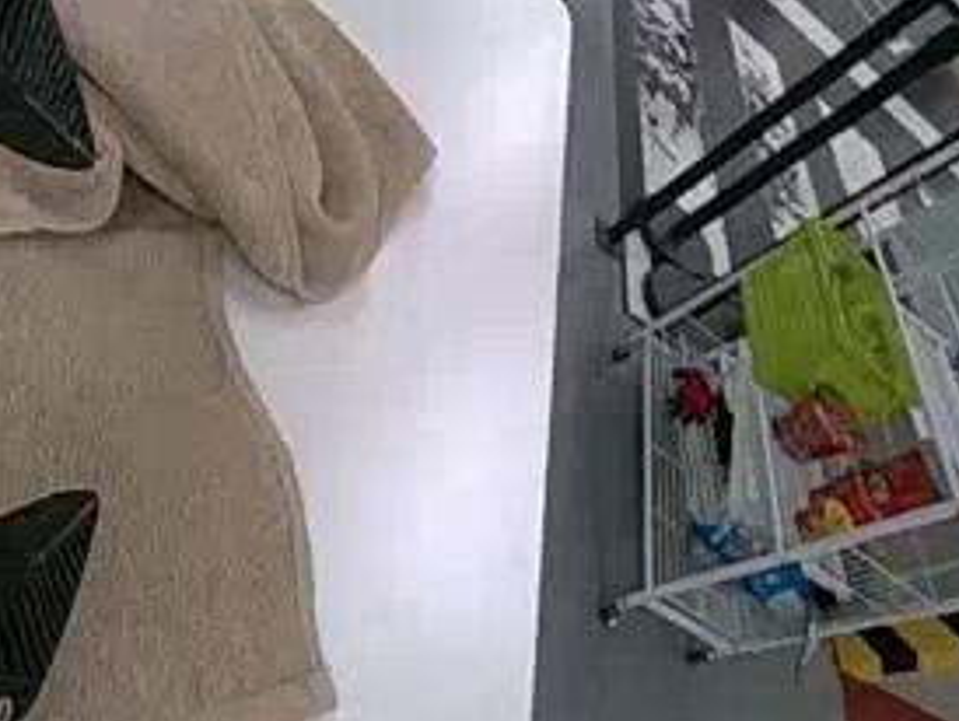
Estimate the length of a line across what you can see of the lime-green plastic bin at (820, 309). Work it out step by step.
Actual size ≈ 29.3 cm
Edge pixels: (753, 350), (892, 304)
Apparent size = sqrt((892 - 753)^2 + (350 - 304)^2) = 146 px
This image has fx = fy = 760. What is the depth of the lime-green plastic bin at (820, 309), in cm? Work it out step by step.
Depth = focal length * actual size / apparent size = 760 * 29.3 / 146 = 152.5 cm
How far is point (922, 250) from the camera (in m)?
2.120
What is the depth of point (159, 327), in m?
0.309
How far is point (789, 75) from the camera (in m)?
4.092
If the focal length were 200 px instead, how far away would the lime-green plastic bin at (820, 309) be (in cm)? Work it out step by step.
Depth = focal length * actual size / apparent size = 200 * 29.3 / 146 = 40.1 cm
